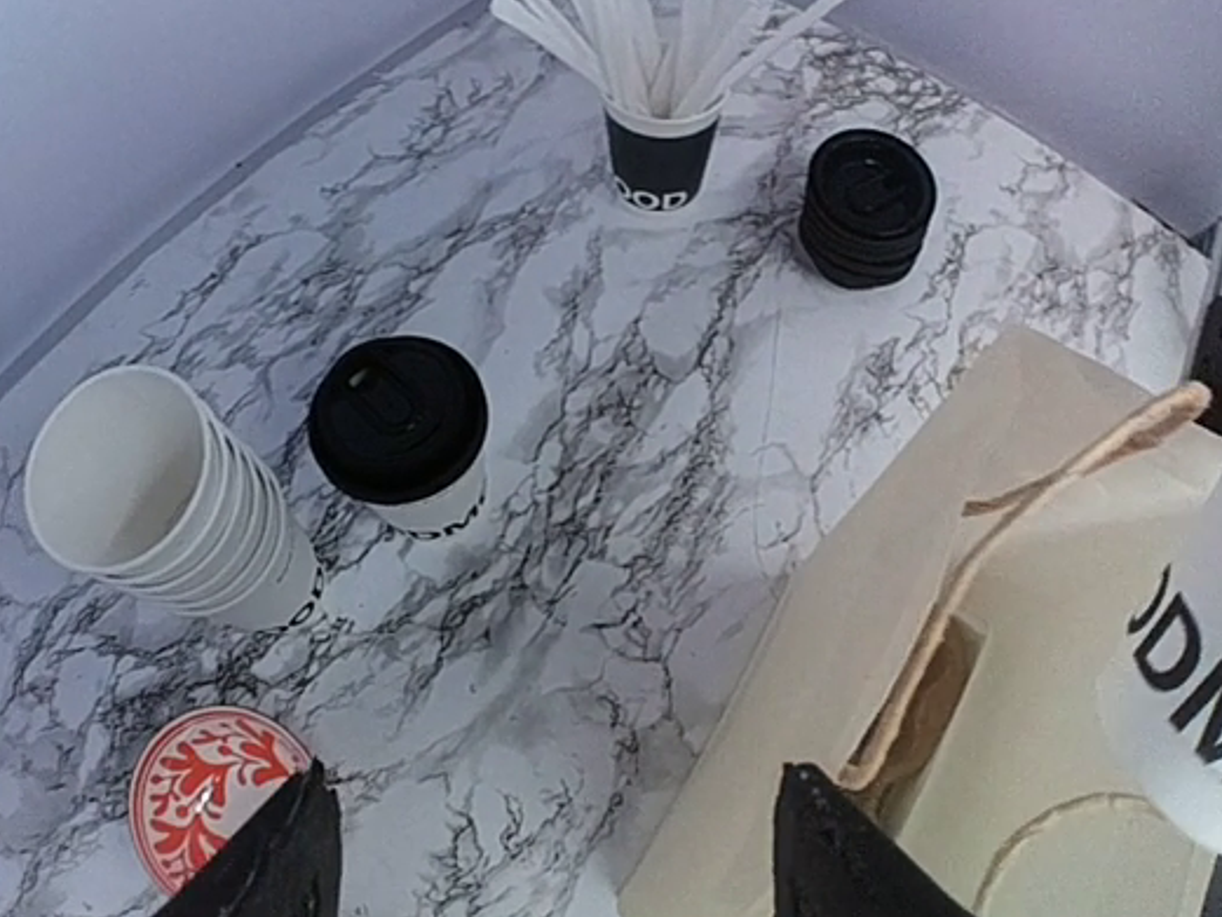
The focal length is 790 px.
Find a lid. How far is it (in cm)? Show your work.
Location: (399, 413)
Edge pixels: (308, 419), (486, 419)
Apparent size = 486 − 308 = 178 px
Physical size ≈ 8.6 cm
Distance from the camera = focal length × physical size / apparent size = 790 × 8.6 / 178 = 38.2 cm
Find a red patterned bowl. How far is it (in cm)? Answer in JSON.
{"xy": [207, 772], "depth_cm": 38.0}
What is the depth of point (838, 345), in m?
0.511
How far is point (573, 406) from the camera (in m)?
0.500
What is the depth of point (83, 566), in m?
0.258
